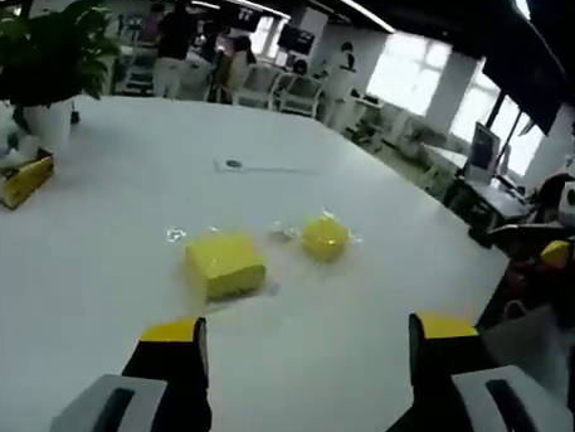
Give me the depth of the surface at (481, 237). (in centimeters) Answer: Roughly 69.4cm.
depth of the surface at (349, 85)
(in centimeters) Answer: The surface at (349, 85) sits about 345.5cm away.
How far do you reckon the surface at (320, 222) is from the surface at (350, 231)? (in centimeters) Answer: About 11.2cm apart.
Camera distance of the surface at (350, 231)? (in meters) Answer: It's 0.544m away.
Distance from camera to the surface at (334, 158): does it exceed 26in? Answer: yep
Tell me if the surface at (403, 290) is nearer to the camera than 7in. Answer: nope
